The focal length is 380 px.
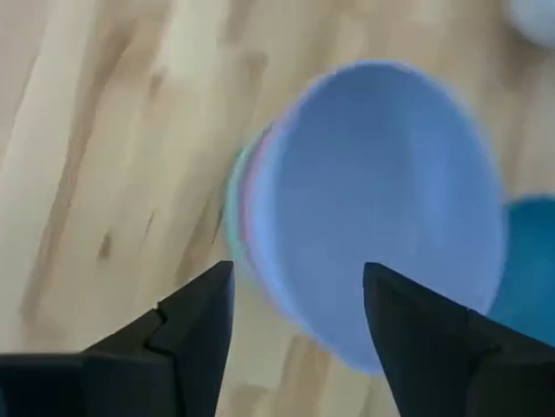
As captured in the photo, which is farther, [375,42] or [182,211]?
[375,42]

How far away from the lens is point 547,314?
356mm

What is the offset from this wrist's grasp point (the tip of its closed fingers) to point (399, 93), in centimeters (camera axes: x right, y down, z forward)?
(5.6, -8.0, 8.6)

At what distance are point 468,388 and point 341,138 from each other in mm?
165

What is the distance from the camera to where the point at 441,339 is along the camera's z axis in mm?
67

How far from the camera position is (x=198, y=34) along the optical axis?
1.063ft

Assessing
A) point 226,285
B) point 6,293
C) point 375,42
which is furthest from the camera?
point 375,42

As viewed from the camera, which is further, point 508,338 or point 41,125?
point 41,125

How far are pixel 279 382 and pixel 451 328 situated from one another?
0.298 metres

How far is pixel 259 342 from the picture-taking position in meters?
0.328

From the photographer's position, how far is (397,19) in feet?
1.226

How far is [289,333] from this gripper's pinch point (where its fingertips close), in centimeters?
24.3

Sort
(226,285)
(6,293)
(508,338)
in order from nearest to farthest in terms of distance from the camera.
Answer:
(508,338) → (226,285) → (6,293)

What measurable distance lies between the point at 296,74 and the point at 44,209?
243 millimetres

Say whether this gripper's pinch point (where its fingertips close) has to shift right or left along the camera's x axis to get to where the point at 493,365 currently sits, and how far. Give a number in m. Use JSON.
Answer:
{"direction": "right", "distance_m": 0.025}

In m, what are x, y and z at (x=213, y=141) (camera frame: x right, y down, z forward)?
(-0.056, -0.058, 0.324)

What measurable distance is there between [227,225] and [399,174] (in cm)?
15.9

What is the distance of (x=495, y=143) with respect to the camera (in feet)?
1.303

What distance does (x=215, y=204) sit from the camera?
0.322 metres

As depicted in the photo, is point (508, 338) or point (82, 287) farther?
point (82, 287)

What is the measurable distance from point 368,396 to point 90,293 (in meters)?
0.266

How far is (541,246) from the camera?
367mm

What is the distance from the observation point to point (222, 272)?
3.77 inches

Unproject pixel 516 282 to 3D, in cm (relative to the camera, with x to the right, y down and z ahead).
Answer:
(23.7, 7.3, 37.7)

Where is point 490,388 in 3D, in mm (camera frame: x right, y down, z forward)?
(31, 26, 55)

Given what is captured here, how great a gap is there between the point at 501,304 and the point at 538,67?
25.9cm

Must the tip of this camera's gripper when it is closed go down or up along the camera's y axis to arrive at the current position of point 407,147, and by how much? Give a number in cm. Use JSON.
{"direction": "up", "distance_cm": 5.4}
